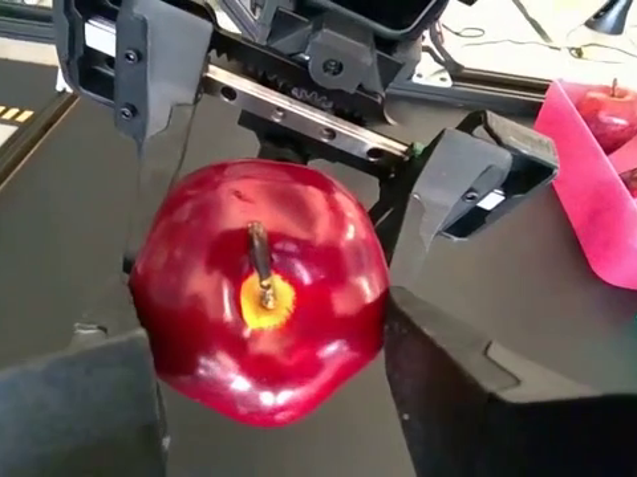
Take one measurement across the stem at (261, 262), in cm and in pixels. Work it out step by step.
Real size ≈ 1.9 cm
Edges: (257, 221), (266, 308)
Size in the image = √((266 − 257)² + (308 − 221)²) = 87 px
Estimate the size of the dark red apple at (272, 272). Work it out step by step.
Real size ≈ 6.1 cm
Edges: (211, 406), (318, 173)
Size in the image = √((318 − 211)² + (406 − 173)²) = 256 px
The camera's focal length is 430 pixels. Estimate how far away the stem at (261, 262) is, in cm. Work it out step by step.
Depth = focal length × real size ÷ size in the image = 430 × 1.9 ÷ 87 = 9.4 cm
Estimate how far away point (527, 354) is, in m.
0.307
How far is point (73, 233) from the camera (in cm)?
34.4
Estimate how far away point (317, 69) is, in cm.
14.3
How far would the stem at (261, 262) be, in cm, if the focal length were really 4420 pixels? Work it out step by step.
Depth = focal length × real size ÷ size in the image = 4420 × 1.9 ÷ 87 = 96.5 cm
